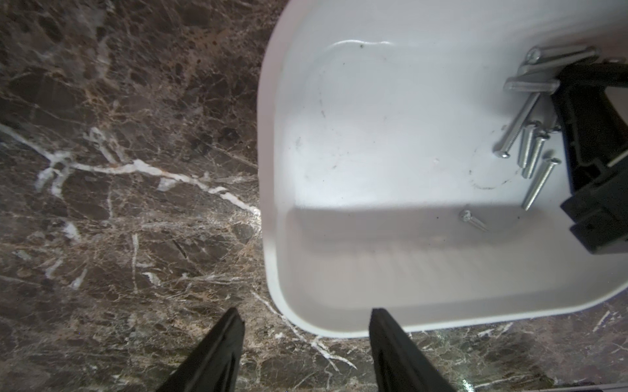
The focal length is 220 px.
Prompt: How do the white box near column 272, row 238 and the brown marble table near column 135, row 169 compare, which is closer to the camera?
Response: the white box

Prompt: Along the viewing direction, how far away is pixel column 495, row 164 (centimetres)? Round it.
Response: about 16 centimeters

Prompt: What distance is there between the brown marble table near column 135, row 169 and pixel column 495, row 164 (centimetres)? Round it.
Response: about 24 centimeters

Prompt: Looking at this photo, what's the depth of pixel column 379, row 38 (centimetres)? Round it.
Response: about 12 centimeters

